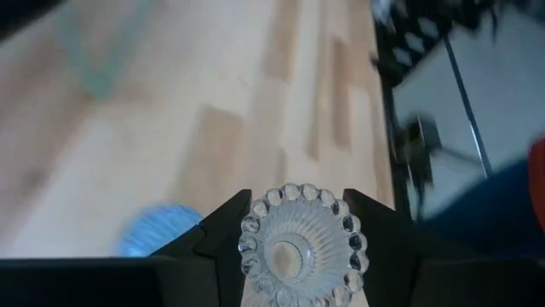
Let me know the depth of pixel (361,148). Roughly is fine. Answer: 351mm.
How far is pixel (240,43) from me, looking through this camera? Roughly is fine. Answer: 376mm.
Work out how far pixel (383,164) is from the camera's viewpoint. Roughly is fine. Answer: 344mm.
How long would a straight line from pixel (383,164) to pixel (266,59) be? Roughly is fine. Answer: 208mm.
What is the depth separation between pixel (297,280) and pixel (528,65), the farther of the two? Roughly is fine. Answer: 1869mm.
